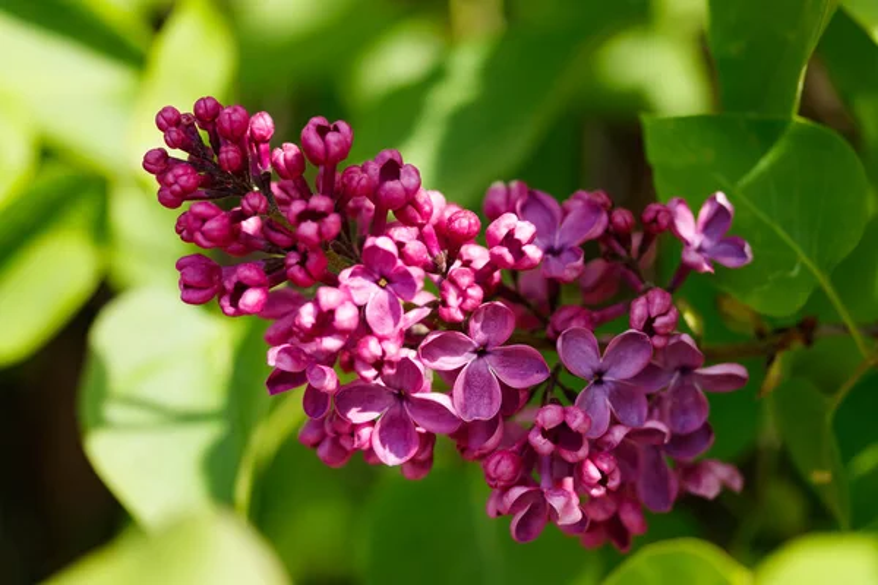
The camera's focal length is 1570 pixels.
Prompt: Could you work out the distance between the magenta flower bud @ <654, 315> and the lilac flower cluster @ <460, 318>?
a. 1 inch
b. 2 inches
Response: a. 1 inch

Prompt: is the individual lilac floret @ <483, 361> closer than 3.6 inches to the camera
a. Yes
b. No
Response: b. No

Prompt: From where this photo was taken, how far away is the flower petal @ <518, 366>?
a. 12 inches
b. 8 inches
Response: b. 8 inches

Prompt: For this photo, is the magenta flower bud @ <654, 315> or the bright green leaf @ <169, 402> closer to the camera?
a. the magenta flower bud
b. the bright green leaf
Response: a. the magenta flower bud

